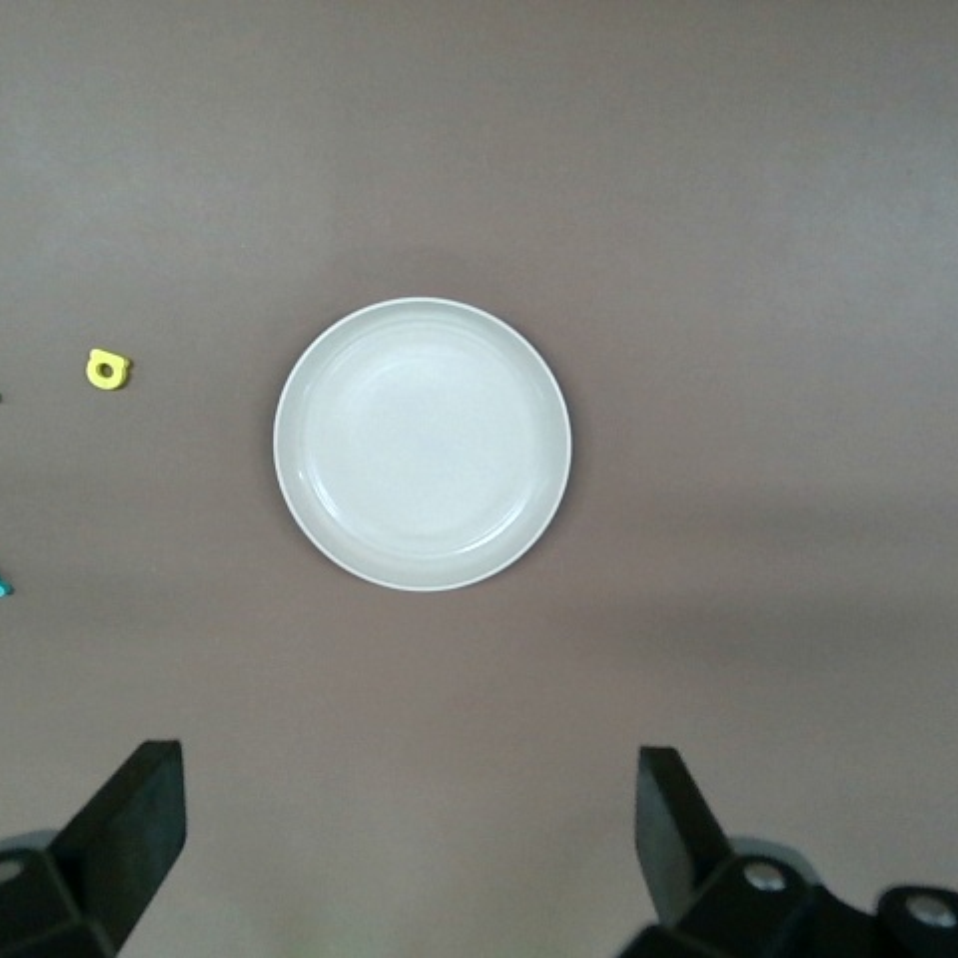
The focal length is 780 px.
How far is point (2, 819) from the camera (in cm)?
60.1
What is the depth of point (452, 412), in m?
0.530
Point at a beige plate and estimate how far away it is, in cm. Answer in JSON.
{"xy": [422, 446], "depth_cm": 53.6}
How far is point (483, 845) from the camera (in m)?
0.602
